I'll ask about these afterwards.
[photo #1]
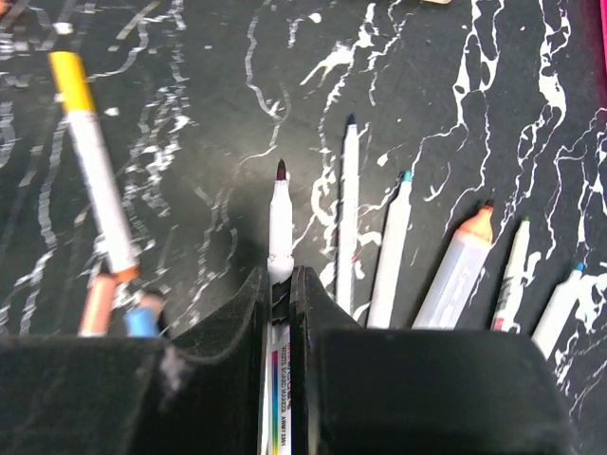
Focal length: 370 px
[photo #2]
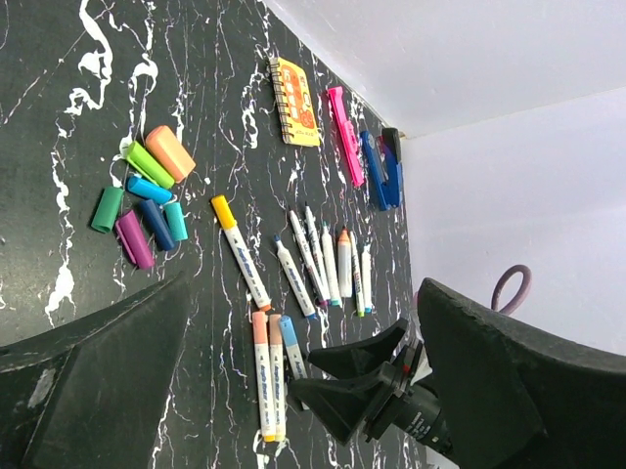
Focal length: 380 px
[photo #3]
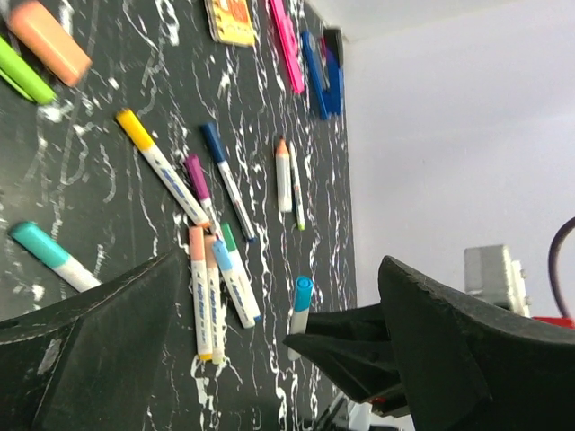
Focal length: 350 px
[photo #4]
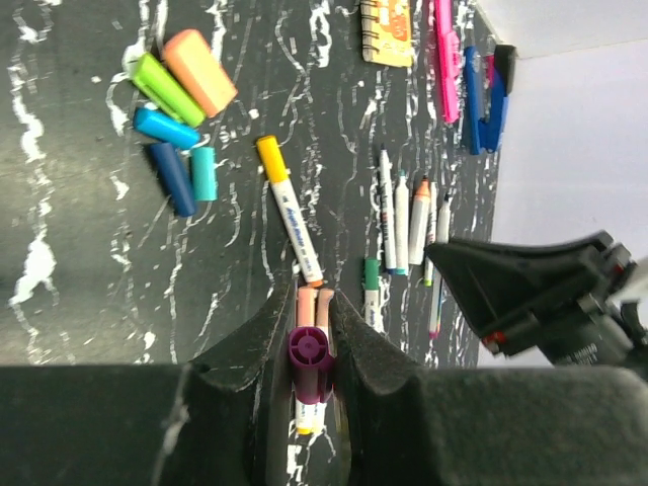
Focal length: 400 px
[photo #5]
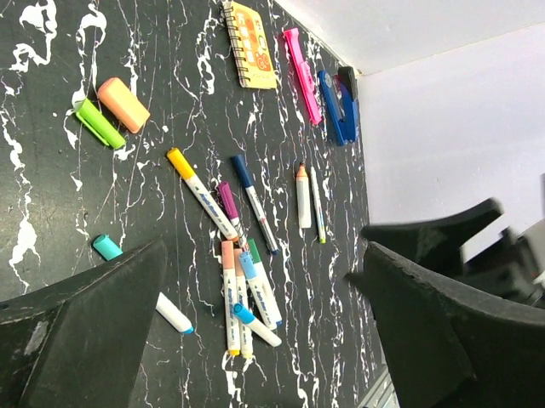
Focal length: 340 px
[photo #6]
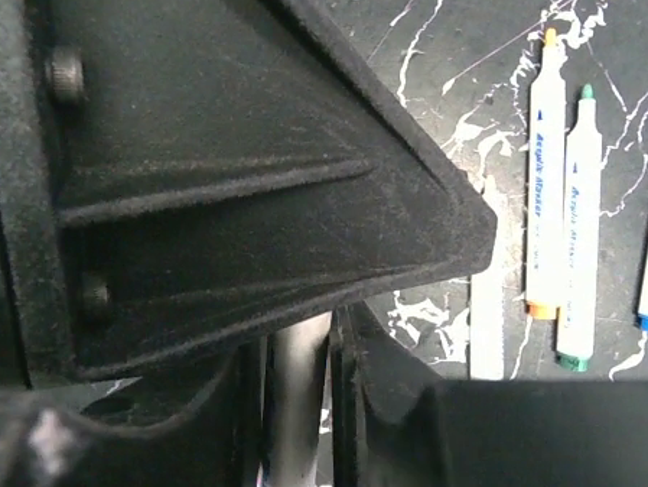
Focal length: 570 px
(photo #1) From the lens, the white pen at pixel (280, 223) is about 5.8 inches away.
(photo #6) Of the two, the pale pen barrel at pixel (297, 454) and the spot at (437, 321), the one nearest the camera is the pale pen barrel at pixel (297, 454).
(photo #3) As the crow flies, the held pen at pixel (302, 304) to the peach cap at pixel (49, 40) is 9.1 inches.
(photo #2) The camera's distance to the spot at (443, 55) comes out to 24.8 inches.
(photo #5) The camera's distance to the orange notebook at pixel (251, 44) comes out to 17.1 inches.
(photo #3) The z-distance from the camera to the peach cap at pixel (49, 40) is 7.9 inches.
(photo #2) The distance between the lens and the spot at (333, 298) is 19.8 inches.
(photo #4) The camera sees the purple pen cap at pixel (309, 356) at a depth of 4.3 inches.
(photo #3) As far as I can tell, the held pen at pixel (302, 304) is 10.2 inches from the camera.
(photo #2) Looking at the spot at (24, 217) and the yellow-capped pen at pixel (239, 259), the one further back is the yellow-capped pen at pixel (239, 259).
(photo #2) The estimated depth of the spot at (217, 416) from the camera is 12.6 inches.
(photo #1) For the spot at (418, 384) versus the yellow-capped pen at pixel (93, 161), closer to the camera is the spot at (418, 384).
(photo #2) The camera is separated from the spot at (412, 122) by 34.2 inches.
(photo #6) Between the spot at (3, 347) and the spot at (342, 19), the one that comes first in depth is the spot at (3, 347).
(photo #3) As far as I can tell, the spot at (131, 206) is 10.5 inches from the camera.
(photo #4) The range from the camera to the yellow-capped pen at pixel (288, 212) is 11.2 inches.
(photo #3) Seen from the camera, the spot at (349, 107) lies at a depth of 32.6 inches.
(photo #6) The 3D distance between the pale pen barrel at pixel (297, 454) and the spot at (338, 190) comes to 2.4 inches.
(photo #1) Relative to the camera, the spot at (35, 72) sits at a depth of 7.7 inches.
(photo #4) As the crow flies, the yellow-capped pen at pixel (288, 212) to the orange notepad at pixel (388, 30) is 8.1 inches.
